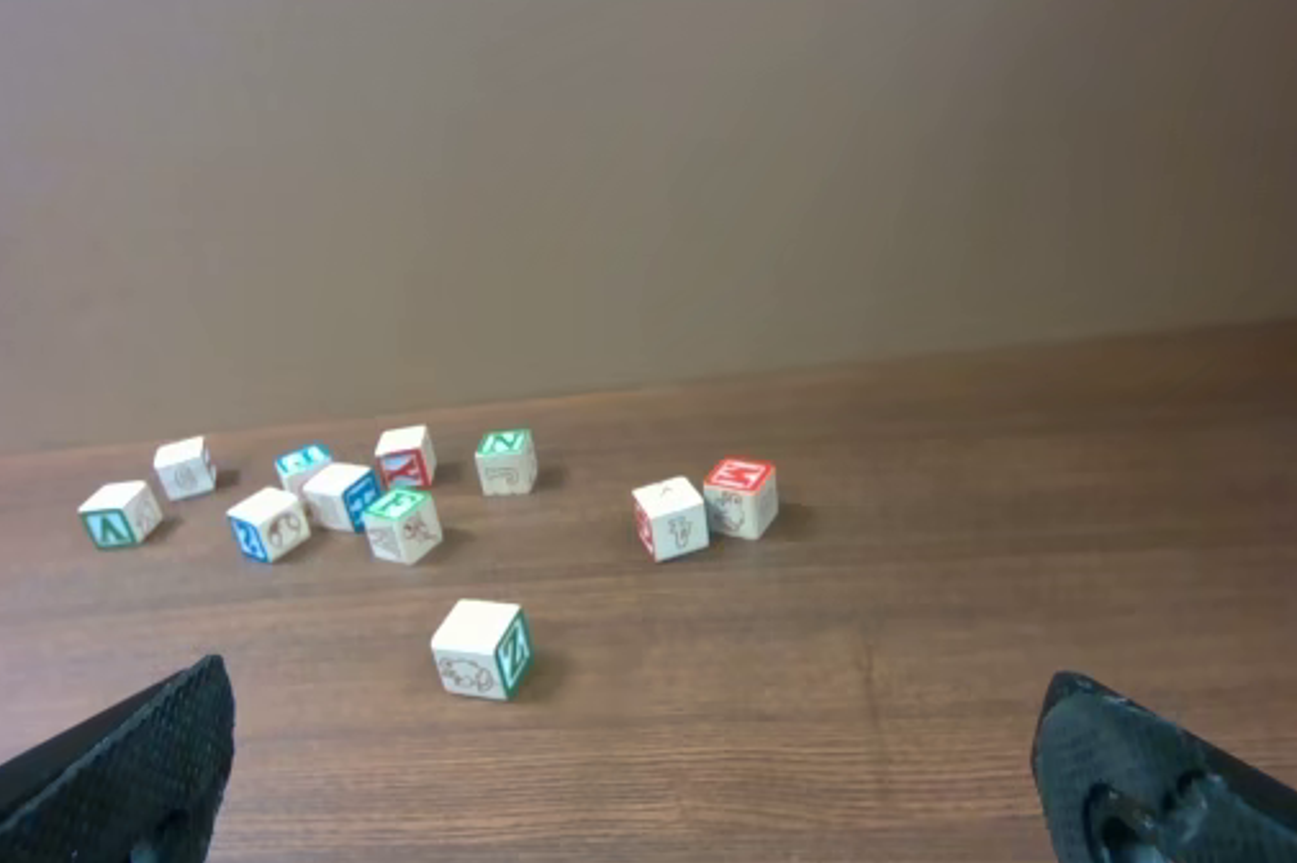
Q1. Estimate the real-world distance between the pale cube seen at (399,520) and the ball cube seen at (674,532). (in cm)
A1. 15.0

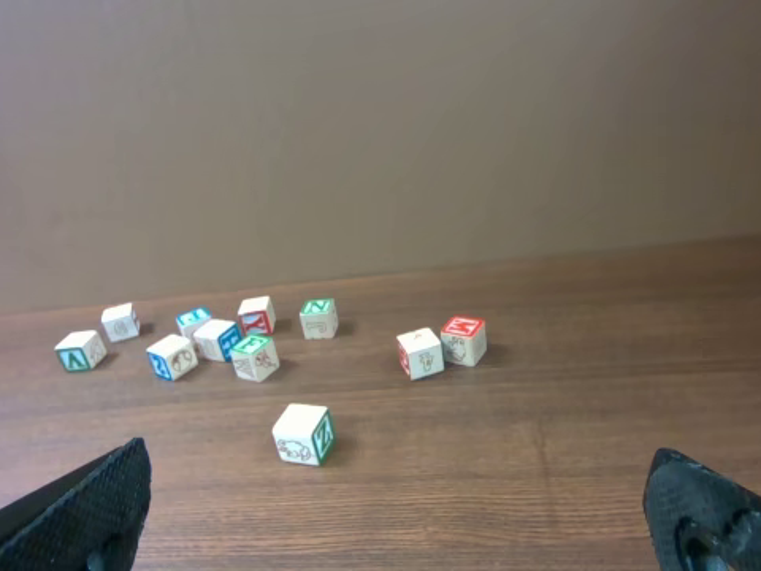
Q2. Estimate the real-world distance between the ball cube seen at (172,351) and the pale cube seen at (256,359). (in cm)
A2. 8.8

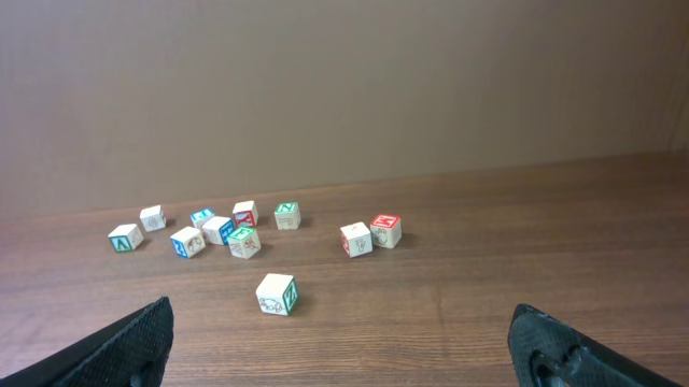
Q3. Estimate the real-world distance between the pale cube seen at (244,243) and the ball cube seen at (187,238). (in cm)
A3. 8.8

